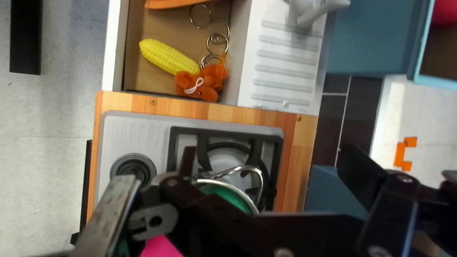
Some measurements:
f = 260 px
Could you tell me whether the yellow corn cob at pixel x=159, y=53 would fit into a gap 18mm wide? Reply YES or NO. NO
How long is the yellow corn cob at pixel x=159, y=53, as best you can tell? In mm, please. About 85mm.
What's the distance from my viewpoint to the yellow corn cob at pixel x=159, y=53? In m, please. Around 0.344m.
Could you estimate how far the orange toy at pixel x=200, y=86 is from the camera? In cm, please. Close to 33.9cm.
